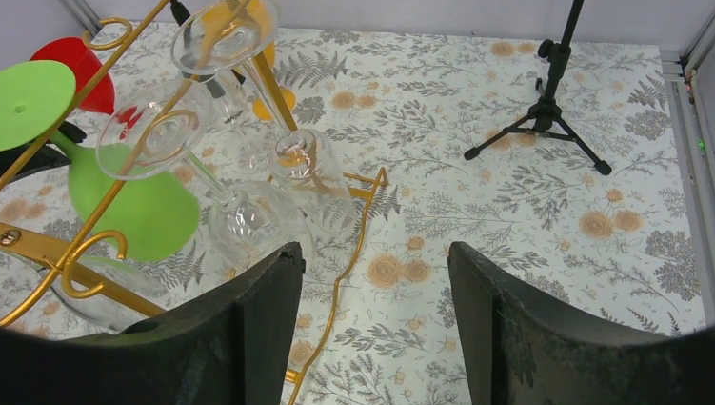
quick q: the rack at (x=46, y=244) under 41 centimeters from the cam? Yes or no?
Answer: Yes.
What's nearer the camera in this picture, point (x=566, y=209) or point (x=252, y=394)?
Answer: point (x=252, y=394)
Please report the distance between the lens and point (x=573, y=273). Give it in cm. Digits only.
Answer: 48.8
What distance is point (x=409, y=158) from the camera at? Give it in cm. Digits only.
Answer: 61.4
